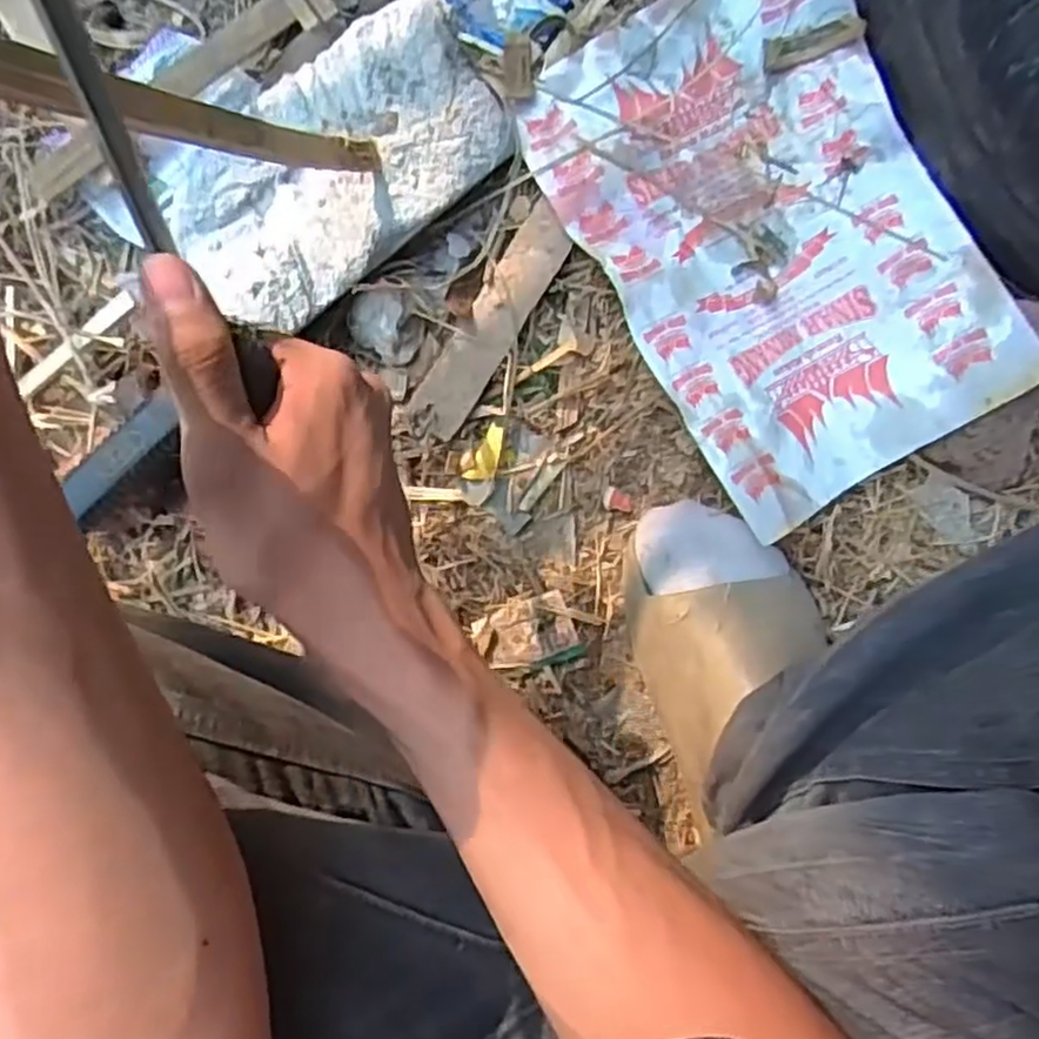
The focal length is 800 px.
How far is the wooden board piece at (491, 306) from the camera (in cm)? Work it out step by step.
Edges: (558, 219), (421, 434)
Actual size ≈ 15.8 cm
Size in the image = √((558 - 421)² + (434 - 219)²) = 255 px
Depth = focal length × actual size / size in the image = 800 × 15.8 / 255 = 49.6 cm
